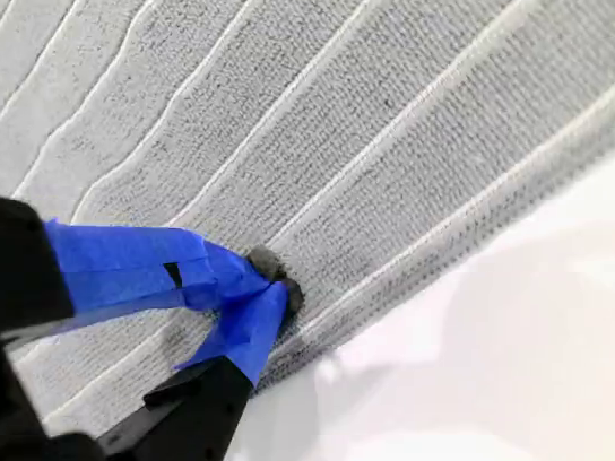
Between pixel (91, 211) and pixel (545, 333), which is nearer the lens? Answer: pixel (545, 333)
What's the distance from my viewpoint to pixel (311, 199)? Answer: 13.9 centimetres
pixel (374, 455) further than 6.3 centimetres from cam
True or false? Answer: true
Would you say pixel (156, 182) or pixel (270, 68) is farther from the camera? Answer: pixel (156, 182)
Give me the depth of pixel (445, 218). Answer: 12.5 centimetres
